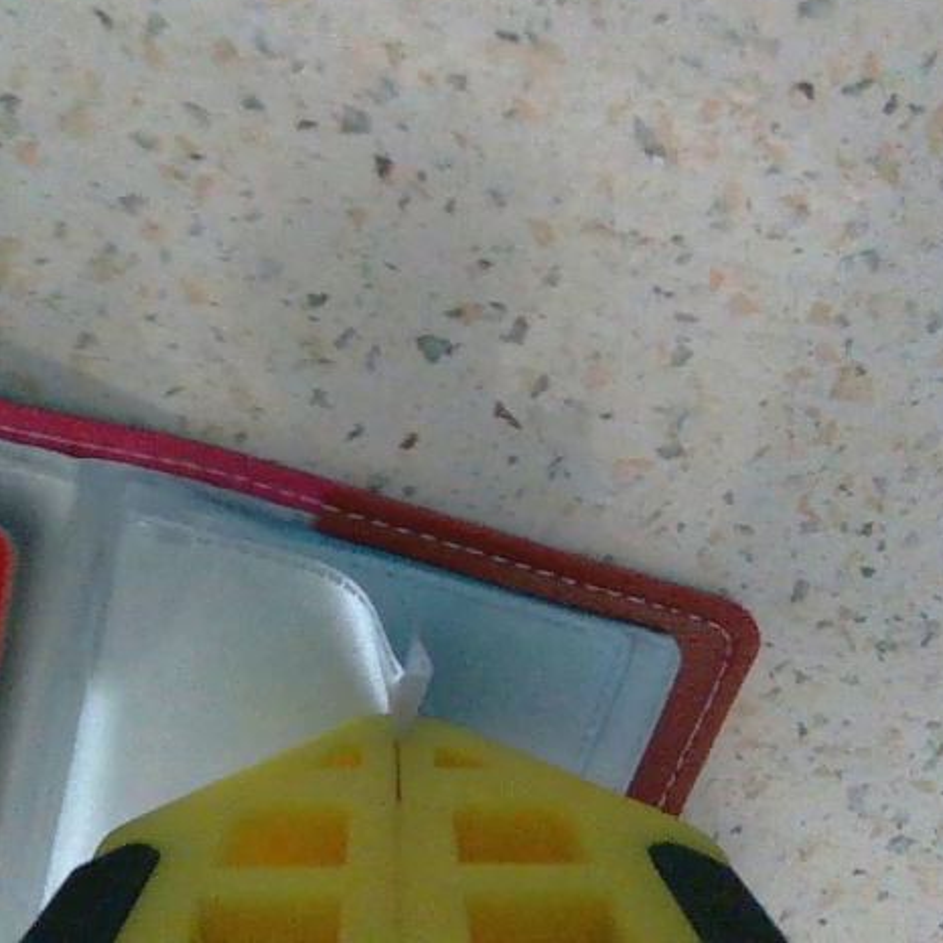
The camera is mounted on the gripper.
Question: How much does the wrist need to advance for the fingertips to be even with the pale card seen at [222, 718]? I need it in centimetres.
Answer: 0.7 centimeters.

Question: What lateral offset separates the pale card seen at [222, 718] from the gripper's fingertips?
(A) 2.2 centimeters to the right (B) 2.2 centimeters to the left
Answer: B

